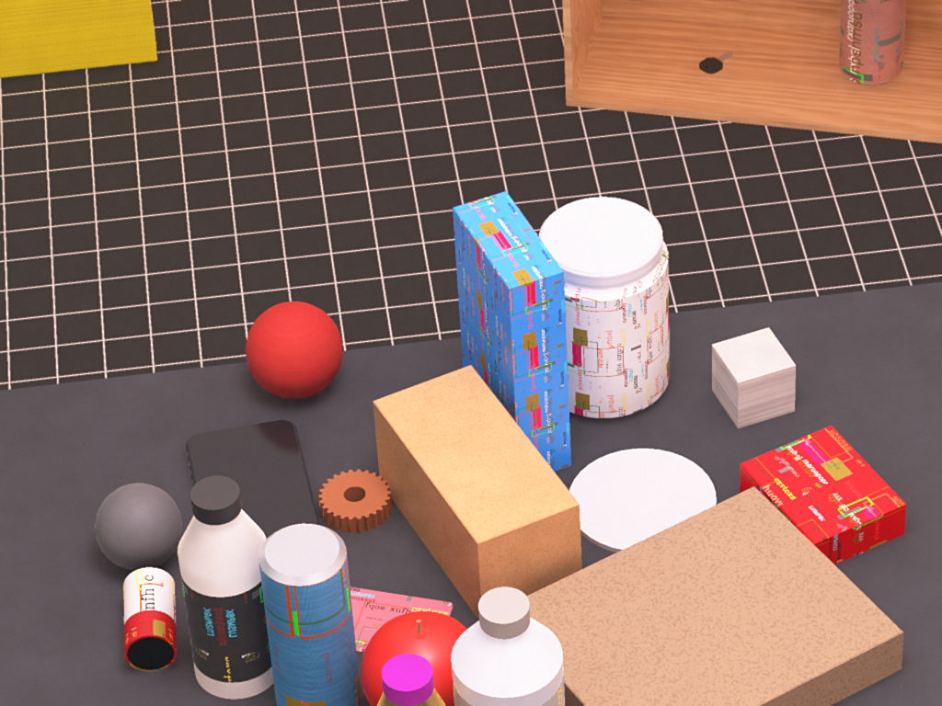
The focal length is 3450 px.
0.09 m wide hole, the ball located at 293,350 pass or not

yes

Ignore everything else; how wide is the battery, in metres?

about 0.03 m

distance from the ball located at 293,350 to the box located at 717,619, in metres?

about 0.37 m

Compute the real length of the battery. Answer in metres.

about 0.07 m

